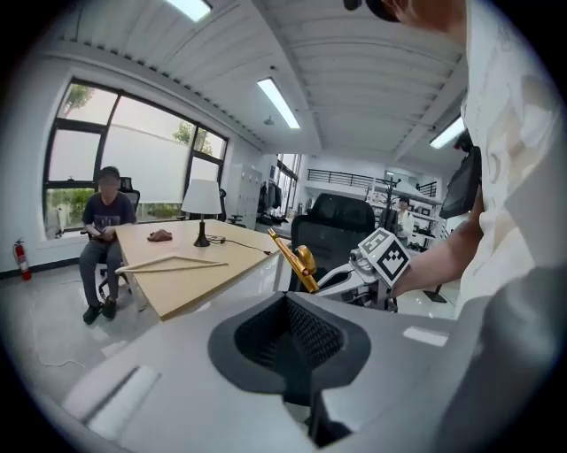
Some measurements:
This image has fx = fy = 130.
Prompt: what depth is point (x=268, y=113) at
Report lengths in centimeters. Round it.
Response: roughly 233 centimeters

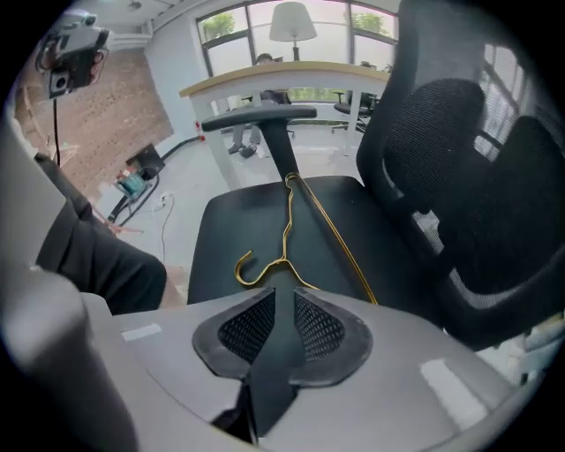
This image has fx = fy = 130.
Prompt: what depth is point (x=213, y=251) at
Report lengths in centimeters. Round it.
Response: roughly 24 centimeters

